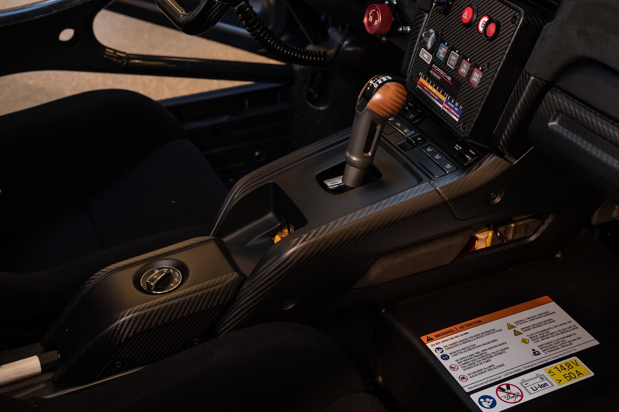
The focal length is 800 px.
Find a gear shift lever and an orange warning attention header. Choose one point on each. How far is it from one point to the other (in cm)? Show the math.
Gear shift lever: pixel (371, 124), depth ≈ 107.9 cm
Orange warning attention header: pixel (485, 318), depth ≈ 115.6 cm
Gap in the image plane ≈ 32.4 cm
Depth gap = 115.6 - 107.9 = 7.7 cm
Straight-line distance = √(gap in the image plane² + depth gap²) = √(32.4² + 7.7²) = 33.3 cm
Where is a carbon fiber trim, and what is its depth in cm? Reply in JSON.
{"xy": [330, 263], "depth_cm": 109.1}
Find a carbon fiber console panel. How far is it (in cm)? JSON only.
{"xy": [140, 314], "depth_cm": 106.2}
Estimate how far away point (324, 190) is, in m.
1.15
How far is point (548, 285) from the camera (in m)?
1.21
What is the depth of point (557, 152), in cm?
102.6
